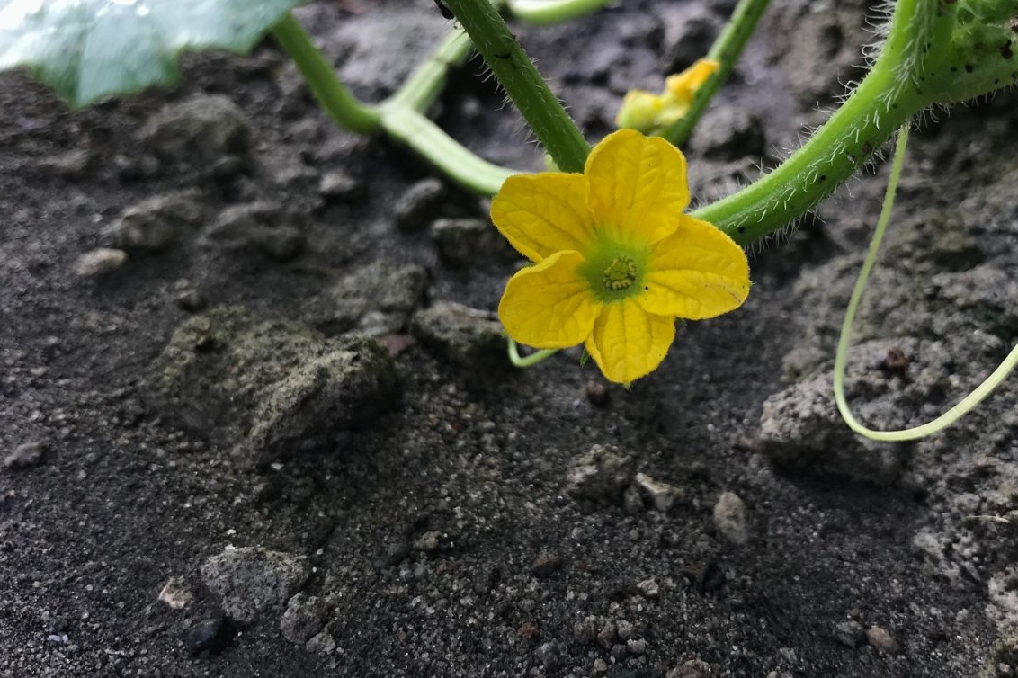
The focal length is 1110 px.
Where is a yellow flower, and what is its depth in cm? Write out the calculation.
Position in the image: (613, 256)
Opposite edges: (495, 225), (749, 285)
Apparent span = sqrt((749 - 495)^2 + (285 - 225)^2) = 261 px
Real span: about 3.4 cm
Depth = focal length * real span / apparent span = 1110 * 3.4 / 261 = 14.5 cm
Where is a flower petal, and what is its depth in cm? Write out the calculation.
Position in the image: (637, 184)
Opposite edges: (605, 137), (671, 232)
Apparent span = sqrt((671 - 605)^2 + (232 - 137)^2) = 116 px
Real span: about 1.5 cm
Depth = focal length * real span / apparent span = 1110 * 1.5 / 116 = 14.4 cm
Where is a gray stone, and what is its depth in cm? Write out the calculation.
Position in the image: (268, 383)
Opposite edges: (150, 378), (395, 388)
Apparent span = sqrt((395 - 150)^2 + (388 - 378)^2) = 245 px
Real span: about 3.7 cm
Depth = focal length * real span / apparent span = 1110 * 3.7 / 245 = 16.8 cm
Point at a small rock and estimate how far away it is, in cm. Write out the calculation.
Position in the image: (826, 436)
Opposite edges: (762, 410), (903, 467)
Apparent span = sqrt((903 - 762)^2 + (467 - 410)^2) = 152 px
Real span: about 2.3 cm
Depth = focal length * real span / apparent span = 1110 * 2.3 / 152 = 16.8 cm
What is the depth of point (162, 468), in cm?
16.3
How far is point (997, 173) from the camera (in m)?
0.20
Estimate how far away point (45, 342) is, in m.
0.18
